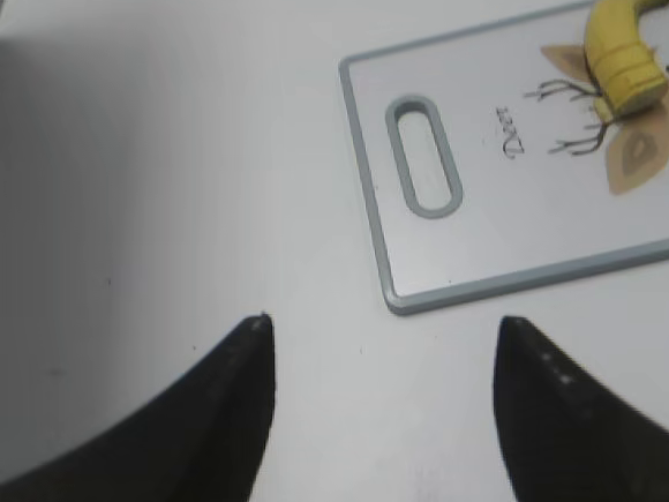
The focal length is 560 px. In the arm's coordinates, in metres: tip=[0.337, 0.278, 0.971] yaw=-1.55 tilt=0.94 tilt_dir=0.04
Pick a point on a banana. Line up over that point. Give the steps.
Banana: at (631, 81)
Going straight down, the gripper lands at: (387, 493)
Error right in the image: about 0.165 m
Error up in the image: about 0.245 m
Image right, in the arm's axes = (cos(yaw), sin(yaw)) = (cos(-1.55), sin(-1.55)) = (0.021, -1.000)
Image up, in the arm's axes = (-sin(yaw), cos(yaw)) = (1.000, 0.021)
Move = error right * image right + error up * image up = 0.165 * (0.021, -1.000) + 0.245 * (1.000, 0.021) = (0.248, -0.160) m
New position = tip + move = (0.337, 0.278) + (0.248, -0.160) = (0.585, 0.118) m
Length of the move = sqrt(0.248^2 + (-0.160)^2) = 0.295 m
Already lined up (within 0.02 m)? 0.295 >= 0.02, so no
